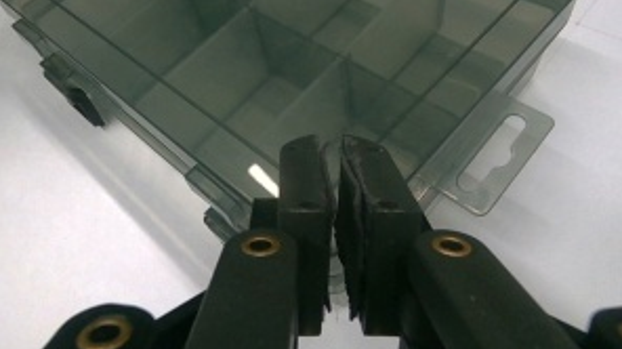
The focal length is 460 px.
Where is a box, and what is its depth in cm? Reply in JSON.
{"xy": [291, 47], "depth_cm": 17.8}
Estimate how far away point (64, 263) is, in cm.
18.7
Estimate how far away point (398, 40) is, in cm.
18.3
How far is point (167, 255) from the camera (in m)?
0.180
